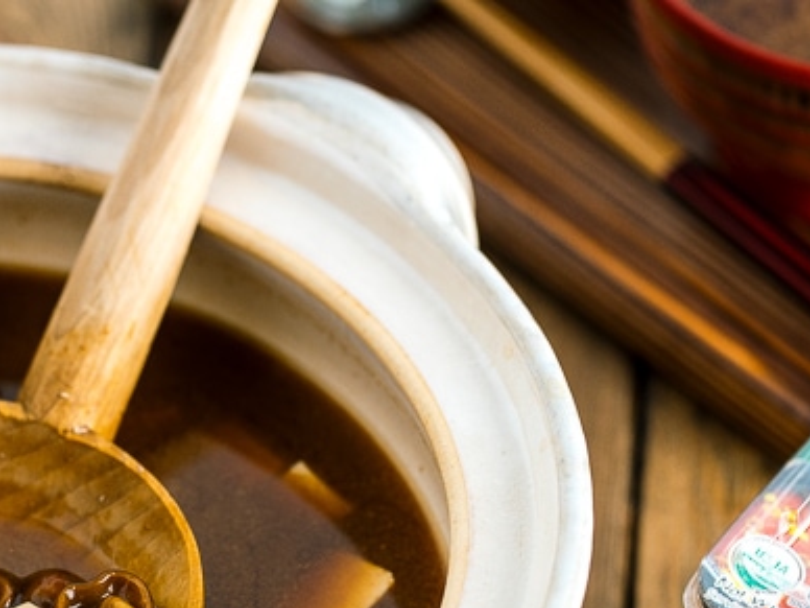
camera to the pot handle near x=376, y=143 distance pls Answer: 54.9 centimetres
